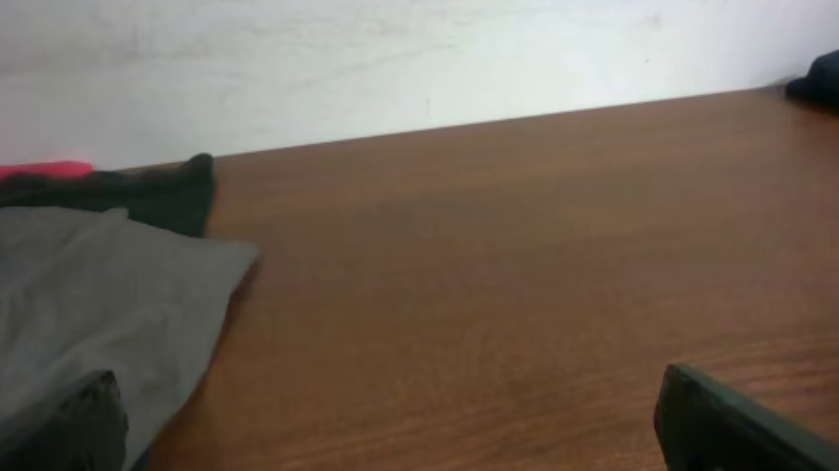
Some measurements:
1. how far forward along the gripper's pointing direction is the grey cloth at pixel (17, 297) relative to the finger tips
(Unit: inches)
about 8.0 in
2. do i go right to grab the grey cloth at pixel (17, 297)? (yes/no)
no
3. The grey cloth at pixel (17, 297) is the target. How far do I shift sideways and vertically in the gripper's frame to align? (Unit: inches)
9.1 in left and 5.0 in down
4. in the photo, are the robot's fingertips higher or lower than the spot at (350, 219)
lower
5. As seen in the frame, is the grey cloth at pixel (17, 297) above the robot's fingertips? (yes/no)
yes
